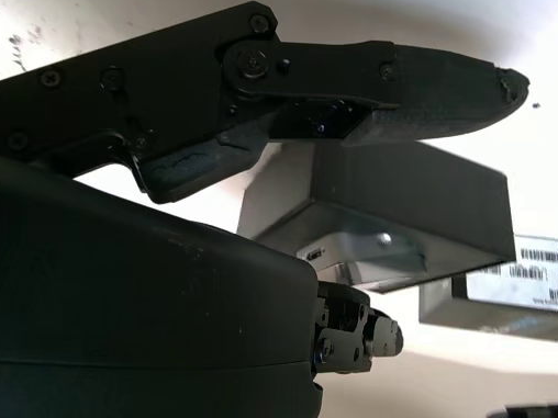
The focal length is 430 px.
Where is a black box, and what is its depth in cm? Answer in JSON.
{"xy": [384, 217], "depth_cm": 14.5}
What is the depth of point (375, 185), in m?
0.15
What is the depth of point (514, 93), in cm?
9.8
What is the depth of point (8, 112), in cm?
6.9
